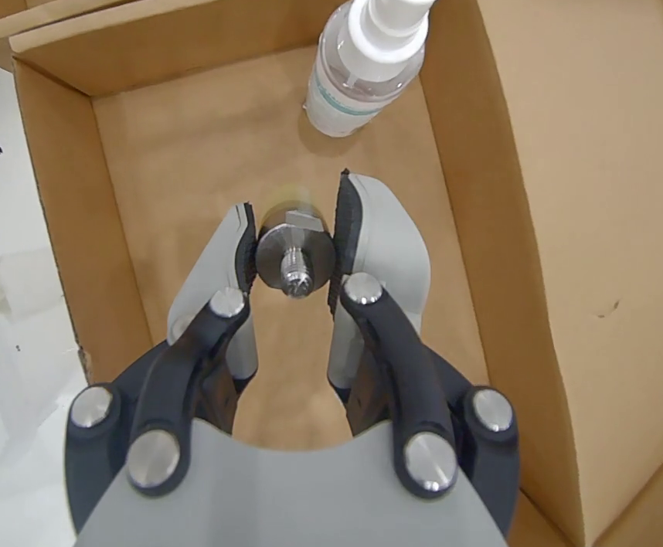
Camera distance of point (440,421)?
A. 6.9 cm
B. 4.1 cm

A

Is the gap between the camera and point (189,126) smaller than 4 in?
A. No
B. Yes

A

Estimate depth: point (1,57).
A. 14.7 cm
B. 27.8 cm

A

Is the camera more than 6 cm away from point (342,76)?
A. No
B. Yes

B

